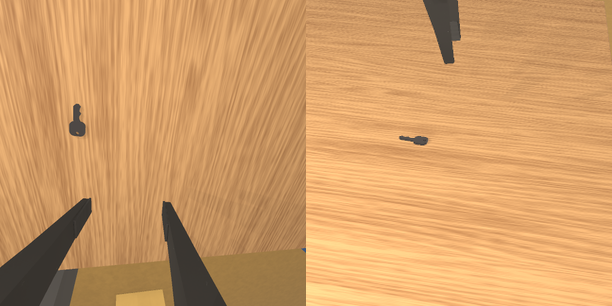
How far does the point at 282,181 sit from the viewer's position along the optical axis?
31.1 centimetres

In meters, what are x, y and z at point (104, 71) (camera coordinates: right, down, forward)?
(-0.056, -0.094, 0.194)

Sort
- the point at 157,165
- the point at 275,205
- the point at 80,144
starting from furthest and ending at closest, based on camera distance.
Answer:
the point at 275,205
the point at 157,165
the point at 80,144

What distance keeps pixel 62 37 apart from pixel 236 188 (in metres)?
0.33

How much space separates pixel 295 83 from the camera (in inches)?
9.30

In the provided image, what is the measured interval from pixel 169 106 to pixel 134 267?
1884mm

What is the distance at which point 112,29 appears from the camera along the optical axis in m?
0.18

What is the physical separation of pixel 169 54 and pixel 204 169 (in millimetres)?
172

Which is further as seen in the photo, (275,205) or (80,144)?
(275,205)

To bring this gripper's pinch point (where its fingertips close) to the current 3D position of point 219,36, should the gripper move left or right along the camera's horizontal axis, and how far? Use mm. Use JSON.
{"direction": "right", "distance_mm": 99}

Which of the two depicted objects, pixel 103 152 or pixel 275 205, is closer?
pixel 103 152

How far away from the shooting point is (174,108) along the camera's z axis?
22.5 centimetres

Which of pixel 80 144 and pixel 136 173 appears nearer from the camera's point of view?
pixel 80 144

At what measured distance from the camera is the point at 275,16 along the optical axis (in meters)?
0.20

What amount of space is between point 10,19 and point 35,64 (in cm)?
4.0

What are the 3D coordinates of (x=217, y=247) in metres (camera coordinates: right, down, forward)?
(0.139, 0.202, 0.363)

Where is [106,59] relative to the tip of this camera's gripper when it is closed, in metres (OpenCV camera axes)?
(-0.031, -0.149, 0.052)

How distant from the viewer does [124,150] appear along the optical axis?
0.24m

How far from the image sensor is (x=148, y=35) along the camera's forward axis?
0.19 meters

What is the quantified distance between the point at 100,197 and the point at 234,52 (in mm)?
272

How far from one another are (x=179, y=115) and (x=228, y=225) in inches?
9.95

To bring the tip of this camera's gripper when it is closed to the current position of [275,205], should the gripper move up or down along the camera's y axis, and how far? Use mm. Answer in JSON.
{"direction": "down", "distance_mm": 60}

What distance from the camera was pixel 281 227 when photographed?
369mm

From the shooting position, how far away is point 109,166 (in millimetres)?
245

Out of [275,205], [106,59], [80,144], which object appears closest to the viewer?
[106,59]

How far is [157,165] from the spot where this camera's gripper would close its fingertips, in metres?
0.12

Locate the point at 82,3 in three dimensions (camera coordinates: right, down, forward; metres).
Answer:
(-0.070, -0.148, 0.167)
